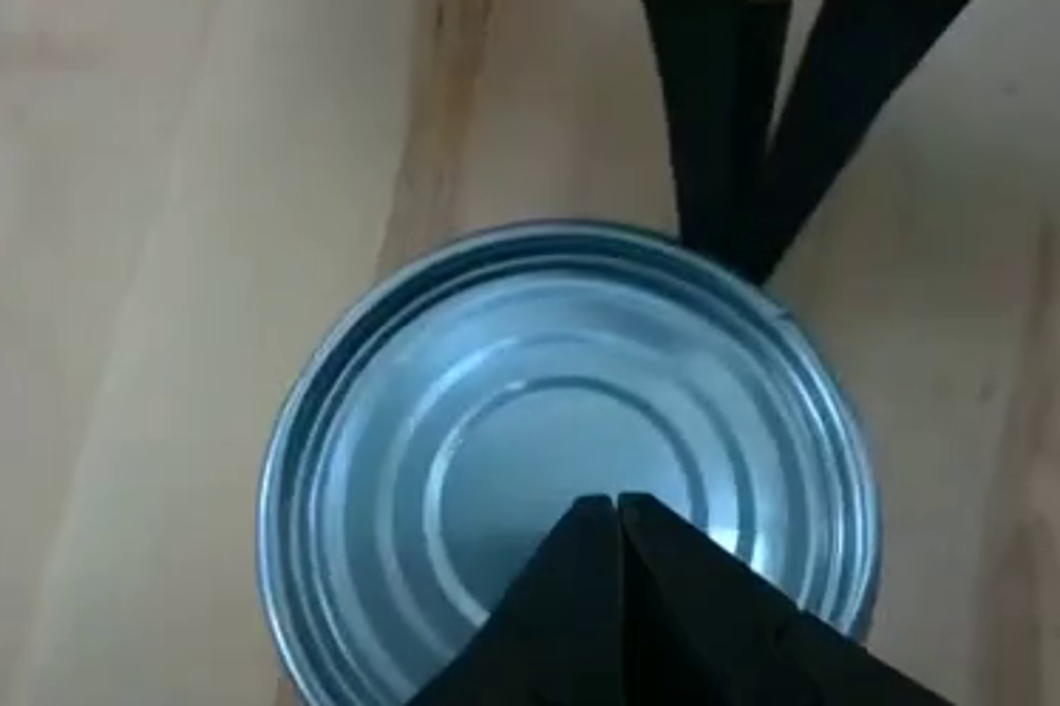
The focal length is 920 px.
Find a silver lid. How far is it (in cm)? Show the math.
Location: (562, 370)
Edge pixels: (259, 508), (842, 401)
Span in pixels = √((842 − 259)² + (508 − 401)²) = 593 px
Real span ≈ 8.1 cm
Depth = focal length × real span ÷ span in pixels = 920 × 8.1 ÷ 593 = 12.6 cm
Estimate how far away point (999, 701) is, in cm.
14.3
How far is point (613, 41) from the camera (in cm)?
17.7
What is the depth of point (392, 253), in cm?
16.6
